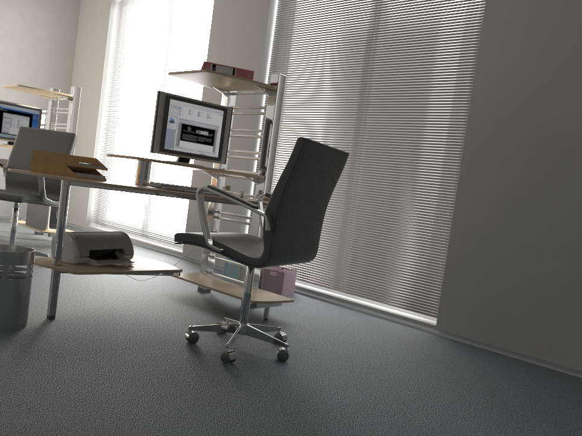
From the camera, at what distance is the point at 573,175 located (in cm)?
311

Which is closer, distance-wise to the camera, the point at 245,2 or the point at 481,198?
the point at 481,198

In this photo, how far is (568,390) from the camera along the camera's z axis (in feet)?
8.97

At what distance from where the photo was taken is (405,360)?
2.87m

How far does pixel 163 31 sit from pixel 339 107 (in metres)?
2.76

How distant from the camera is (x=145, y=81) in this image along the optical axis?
21.0ft

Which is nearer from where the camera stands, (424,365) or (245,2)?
(424,365)

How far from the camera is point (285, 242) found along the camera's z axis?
245 cm

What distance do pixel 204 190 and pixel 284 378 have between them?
0.92 m

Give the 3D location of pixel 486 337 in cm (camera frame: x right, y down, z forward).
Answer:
(123, 76, 339)

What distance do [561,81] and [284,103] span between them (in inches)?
89.6

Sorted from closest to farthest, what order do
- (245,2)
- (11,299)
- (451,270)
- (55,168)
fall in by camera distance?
(11,299)
(55,168)
(451,270)
(245,2)

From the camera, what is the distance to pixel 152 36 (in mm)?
6190

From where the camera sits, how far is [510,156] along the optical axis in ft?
11.0

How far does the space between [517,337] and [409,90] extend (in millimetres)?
1853

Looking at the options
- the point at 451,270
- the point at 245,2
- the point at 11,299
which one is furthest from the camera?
the point at 245,2

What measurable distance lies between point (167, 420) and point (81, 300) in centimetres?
167

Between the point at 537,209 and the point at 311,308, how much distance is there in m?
1.63

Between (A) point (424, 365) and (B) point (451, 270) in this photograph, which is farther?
(B) point (451, 270)

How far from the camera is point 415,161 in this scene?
387 centimetres

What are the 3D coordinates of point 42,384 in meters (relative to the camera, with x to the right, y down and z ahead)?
(-0.89, 0.60, 1.93)

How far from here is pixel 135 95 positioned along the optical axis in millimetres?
6516

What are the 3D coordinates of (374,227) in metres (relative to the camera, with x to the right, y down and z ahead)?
(0.63, 0.07, 4.05)
